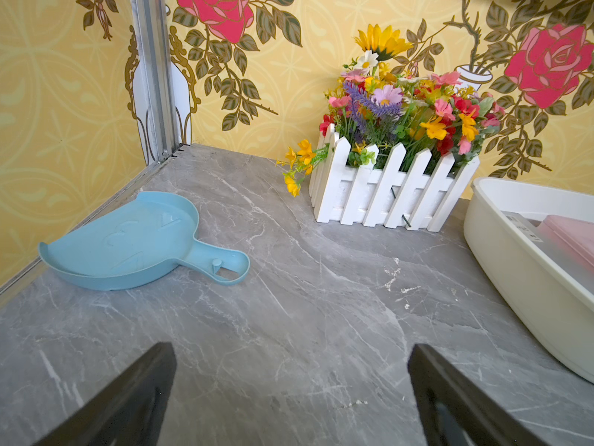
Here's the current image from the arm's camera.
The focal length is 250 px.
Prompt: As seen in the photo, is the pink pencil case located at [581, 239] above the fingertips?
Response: Yes.

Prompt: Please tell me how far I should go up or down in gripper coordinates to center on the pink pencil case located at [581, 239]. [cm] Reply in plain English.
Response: The up/down offset of the pink pencil case located at [581, 239] from the tool axis, in gripper coordinates, is 8.2 centimetres down.

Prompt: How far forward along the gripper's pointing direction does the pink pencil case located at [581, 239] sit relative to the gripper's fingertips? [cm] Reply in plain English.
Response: Measured along the approach axis, the fingertips are short of the pink pencil case located at [581, 239] by 21.1 centimetres.

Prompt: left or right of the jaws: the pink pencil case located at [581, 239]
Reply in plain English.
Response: Horizontally, the pink pencil case located at [581, 239] is offset from the gripper to the right.

